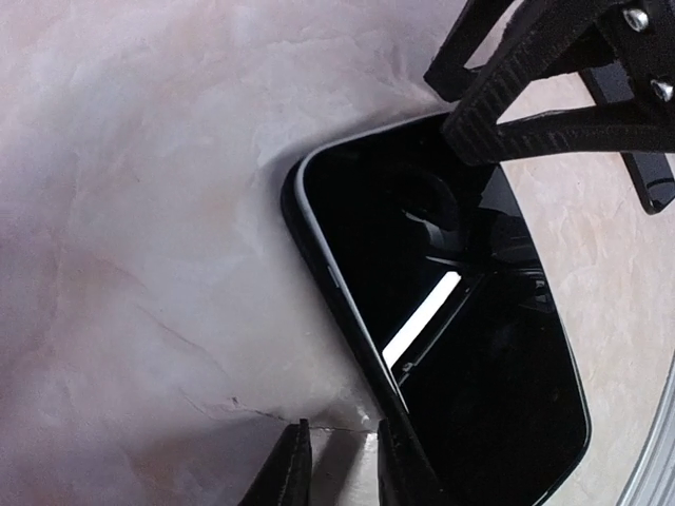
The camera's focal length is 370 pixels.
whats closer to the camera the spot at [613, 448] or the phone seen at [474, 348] the phone seen at [474, 348]
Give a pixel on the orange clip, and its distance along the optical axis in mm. not in the image
